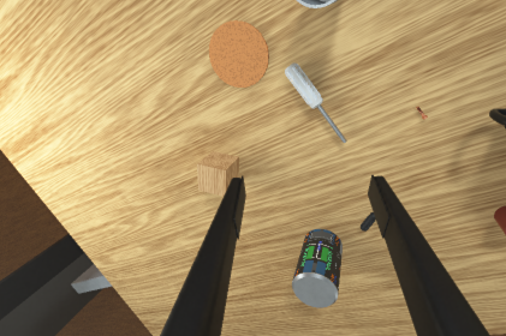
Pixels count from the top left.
how much further does the gripper need to advance to be level with the block
[centimetres] No need to be exact. Answer: 23
how far ahead along the gripper direction is the can @ (318, 269)
[centimetres] No need to be exact. Answer: 12
how far forward along the approach axis is the coaster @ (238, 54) relative to the finger tips
[centimetres] No need to be exact. Answer: 31
From the jaws, how far left or right is the screwdriver @ (309, 93) (centimetres)? No need to be exact. Positive means left. Answer: -2
Check whether the end effector's approach axis comes within 4 centimetres of the coaster. Reply YES or NO. Answer: NO
how far ahead of the gripper tips is the screwdriver @ (309, 93) along its axis
[centimetres] No need to be exact. Answer: 25
Would the gripper have to move left or right to meet the can @ (318, 269)? Answer: right
